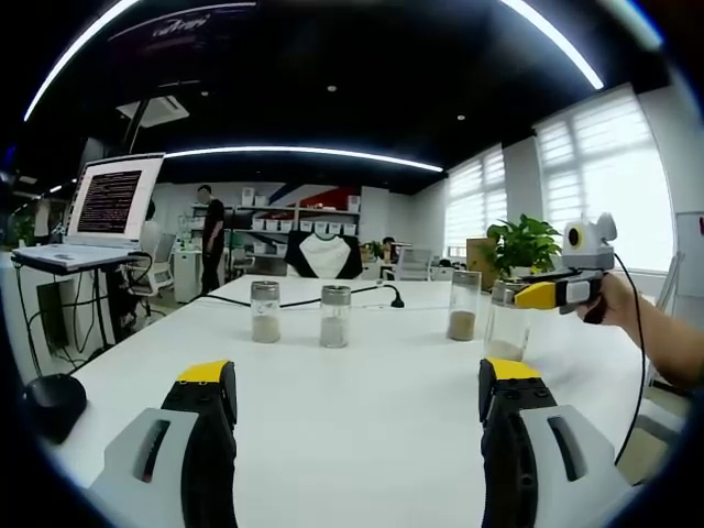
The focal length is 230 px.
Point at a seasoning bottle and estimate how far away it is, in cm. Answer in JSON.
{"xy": [336, 297], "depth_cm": 31.9}
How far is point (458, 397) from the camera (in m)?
0.19
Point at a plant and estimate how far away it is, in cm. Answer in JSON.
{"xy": [526, 244], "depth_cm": 75.5}
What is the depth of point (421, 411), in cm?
17.4
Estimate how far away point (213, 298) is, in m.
0.52
